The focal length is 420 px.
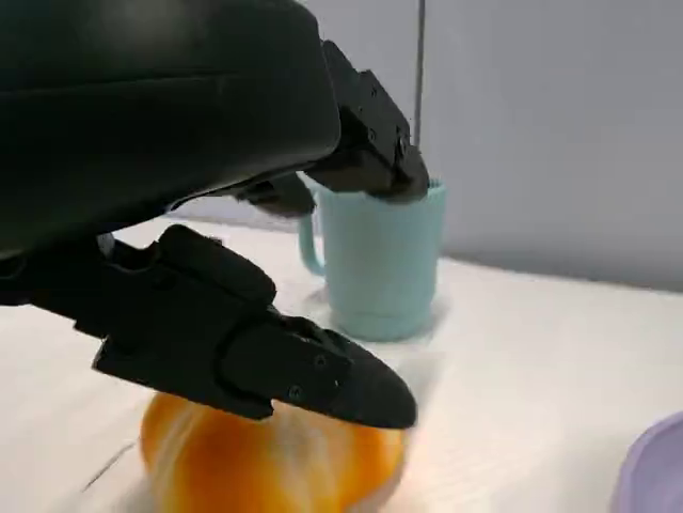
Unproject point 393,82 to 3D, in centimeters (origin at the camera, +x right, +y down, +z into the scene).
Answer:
(4.4, -16.8, 40.0)

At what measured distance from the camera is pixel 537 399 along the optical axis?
0.225m

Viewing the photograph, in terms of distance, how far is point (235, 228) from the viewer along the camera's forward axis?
58.0 centimetres

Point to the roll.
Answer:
(268, 465)

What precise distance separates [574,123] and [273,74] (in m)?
0.353

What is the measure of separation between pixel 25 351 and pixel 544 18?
1.484 ft

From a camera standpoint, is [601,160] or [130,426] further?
[601,160]

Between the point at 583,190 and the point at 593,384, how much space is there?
0.194 meters

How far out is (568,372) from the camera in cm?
24.7

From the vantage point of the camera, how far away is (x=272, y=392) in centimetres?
9.2

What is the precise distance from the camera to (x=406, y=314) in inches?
10.77

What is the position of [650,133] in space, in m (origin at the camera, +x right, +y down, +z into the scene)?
(0.240, -0.099, 0.329)

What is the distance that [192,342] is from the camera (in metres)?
0.084

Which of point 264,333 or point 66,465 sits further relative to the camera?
point 66,465

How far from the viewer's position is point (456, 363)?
259 millimetres

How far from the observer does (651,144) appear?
1.086 feet

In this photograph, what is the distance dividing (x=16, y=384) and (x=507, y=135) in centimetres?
40.4

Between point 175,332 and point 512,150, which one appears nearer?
point 175,332
